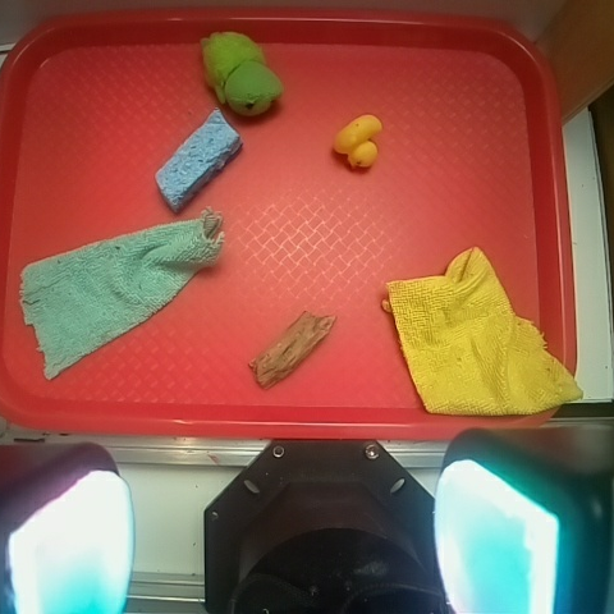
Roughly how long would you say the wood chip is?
Approximately 2.5 inches

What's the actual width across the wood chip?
Approximately 0.9 inches

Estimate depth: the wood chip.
Approximately 11.2 inches

